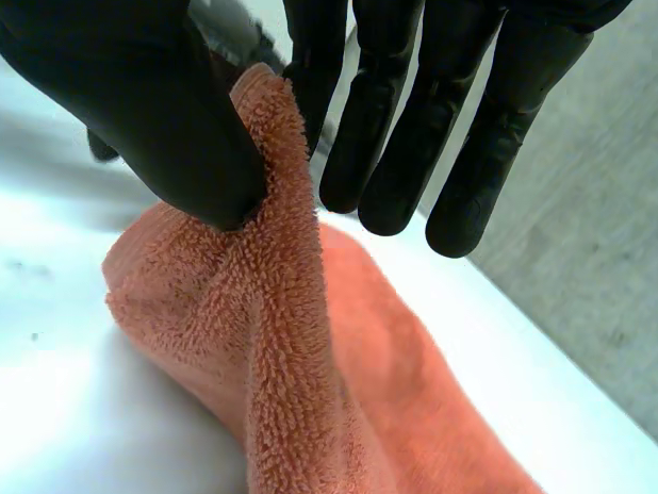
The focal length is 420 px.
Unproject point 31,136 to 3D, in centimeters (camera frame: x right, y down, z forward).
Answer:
(-26.1, -9.7, 36.1)

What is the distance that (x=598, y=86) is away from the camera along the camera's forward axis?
2.086ft

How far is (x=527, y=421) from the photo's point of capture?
1.432 feet

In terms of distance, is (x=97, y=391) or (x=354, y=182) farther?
(x=97, y=391)

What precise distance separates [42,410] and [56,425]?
0.44 inches

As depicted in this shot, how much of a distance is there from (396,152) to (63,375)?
0.694ft

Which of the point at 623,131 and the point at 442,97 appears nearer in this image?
the point at 442,97

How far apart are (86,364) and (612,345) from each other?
0.687 meters

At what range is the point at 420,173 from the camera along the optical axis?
0.124 meters

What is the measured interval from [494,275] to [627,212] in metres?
0.218

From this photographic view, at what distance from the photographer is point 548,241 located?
0.681m

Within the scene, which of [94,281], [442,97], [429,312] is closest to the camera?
[442,97]

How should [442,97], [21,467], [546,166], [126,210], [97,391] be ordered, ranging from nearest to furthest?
[442,97], [21,467], [97,391], [126,210], [546,166]

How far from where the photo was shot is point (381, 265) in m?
0.533

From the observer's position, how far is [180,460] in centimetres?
21.9

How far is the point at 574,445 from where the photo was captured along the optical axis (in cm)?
45.1

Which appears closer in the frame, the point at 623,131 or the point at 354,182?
the point at 354,182

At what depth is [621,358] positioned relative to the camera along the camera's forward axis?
617 millimetres

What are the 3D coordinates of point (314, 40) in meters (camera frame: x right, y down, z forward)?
(-0.005, -0.065, 0.131)

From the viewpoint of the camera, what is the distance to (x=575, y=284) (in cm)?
65.6

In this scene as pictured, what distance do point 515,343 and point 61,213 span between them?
55.5 cm

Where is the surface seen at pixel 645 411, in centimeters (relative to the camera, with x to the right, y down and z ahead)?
(45.1, 23.4, 59.8)

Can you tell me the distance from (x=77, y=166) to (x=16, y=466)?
25.8cm
